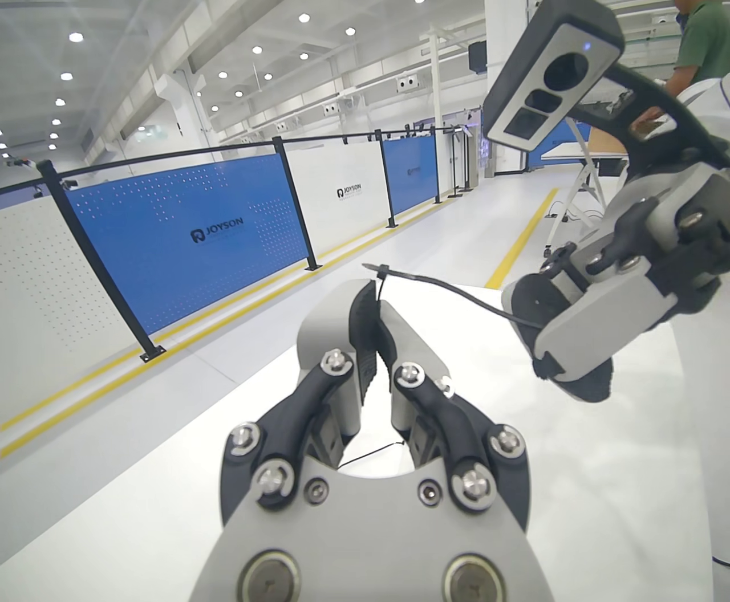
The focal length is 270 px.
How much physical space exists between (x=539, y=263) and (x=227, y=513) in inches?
95.52

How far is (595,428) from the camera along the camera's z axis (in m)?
0.307

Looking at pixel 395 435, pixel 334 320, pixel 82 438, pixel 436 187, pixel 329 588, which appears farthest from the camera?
pixel 436 187

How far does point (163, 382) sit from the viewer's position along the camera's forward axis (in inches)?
63.77

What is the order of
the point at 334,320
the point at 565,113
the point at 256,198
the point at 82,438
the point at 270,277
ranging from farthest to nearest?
the point at 270,277
the point at 256,198
the point at 82,438
the point at 565,113
the point at 334,320

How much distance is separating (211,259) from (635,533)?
7.865ft

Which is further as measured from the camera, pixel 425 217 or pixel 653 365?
pixel 425 217

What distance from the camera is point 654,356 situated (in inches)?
14.83

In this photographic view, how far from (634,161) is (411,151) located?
399.6 centimetres

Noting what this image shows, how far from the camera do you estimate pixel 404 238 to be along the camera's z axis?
10.660 ft

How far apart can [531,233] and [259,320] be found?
2588 mm

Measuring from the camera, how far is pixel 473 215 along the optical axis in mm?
3498

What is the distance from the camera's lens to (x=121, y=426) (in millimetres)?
1348

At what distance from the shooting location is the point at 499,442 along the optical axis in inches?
2.75

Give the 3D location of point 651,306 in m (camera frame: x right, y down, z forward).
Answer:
(0.102, 0.002, 0.093)

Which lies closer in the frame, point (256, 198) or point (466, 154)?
point (256, 198)

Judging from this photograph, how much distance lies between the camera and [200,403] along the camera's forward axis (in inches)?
55.64

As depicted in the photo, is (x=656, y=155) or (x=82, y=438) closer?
(x=656, y=155)

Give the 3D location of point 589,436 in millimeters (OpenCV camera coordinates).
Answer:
(253, 157, 300)

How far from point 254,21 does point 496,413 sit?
5663mm

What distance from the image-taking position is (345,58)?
4.920 m

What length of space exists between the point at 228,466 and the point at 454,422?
0.059 metres

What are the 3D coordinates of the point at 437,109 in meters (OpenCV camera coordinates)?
(1.175, -3.415, 4.718)
